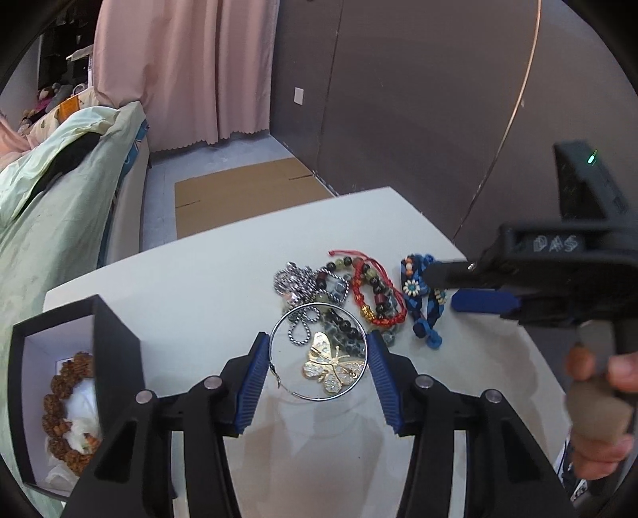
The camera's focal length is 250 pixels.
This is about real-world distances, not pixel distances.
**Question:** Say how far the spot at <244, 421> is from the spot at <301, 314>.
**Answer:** My estimate is 10.5 cm.

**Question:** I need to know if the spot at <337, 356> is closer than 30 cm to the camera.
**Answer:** Yep.

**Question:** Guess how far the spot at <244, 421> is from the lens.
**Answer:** I'd say 6.8 cm.

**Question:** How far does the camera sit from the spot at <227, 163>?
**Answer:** About 120.5 cm from the camera.

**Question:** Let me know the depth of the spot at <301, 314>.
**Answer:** Depth: 17.0 cm.

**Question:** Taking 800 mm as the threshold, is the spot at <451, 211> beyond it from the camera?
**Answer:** Nope.

